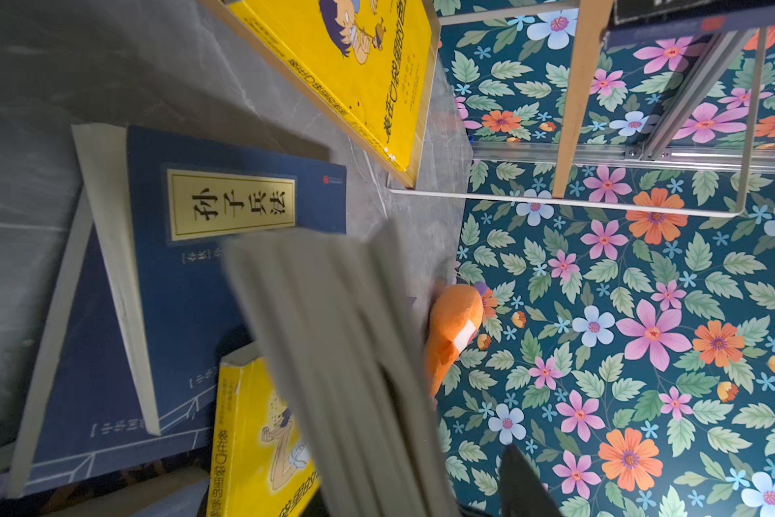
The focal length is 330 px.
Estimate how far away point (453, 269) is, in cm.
78.5
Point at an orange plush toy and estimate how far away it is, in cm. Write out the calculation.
Position in the image: (456, 315)
Endpoints: (429, 325), (464, 349)
Apparent size = √((464 − 429)² + (349 − 325)²) = 42 px
Actual size ≈ 7.8 cm
Distance = focal length × actual size ÷ apparent size = 330 × 7.8 ÷ 42 = 61.3 cm
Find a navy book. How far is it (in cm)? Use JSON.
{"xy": [82, 431], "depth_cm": 13.4}
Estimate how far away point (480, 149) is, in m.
0.854
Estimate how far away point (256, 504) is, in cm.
22.4
